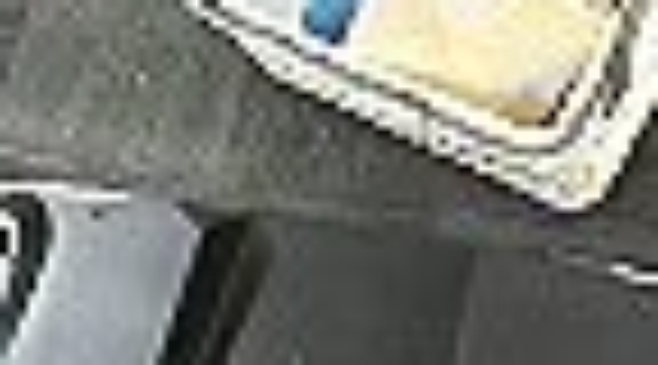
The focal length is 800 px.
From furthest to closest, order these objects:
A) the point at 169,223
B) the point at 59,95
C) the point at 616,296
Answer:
the point at 59,95 > the point at 169,223 > the point at 616,296

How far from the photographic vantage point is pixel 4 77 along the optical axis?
1.036 meters

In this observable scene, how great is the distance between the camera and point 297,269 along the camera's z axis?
21.83 inches

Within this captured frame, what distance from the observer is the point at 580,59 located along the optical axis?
0.580 m

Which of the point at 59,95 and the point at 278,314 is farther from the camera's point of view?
the point at 59,95

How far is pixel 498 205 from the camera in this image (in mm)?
739

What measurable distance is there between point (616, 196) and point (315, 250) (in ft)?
0.978

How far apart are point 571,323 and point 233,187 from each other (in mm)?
484

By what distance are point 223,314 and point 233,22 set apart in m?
0.282

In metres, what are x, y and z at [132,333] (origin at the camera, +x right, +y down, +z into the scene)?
(-0.129, 0.098, 0.537)

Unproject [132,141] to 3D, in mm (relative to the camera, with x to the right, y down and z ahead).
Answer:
(-228, -49, 926)

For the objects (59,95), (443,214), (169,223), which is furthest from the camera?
(59,95)

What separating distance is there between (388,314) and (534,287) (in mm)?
105

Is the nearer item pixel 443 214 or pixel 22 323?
pixel 22 323

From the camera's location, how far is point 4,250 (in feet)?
1.951

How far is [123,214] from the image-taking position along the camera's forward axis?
577mm

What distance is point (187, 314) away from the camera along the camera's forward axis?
1.775 ft

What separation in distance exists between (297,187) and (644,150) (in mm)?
335

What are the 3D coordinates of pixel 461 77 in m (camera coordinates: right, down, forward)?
(0.104, -0.083, 0.624)

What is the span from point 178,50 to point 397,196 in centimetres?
33.4

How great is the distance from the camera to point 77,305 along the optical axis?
1.841 feet

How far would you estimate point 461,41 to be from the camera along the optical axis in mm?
604

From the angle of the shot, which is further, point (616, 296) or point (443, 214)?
point (443, 214)
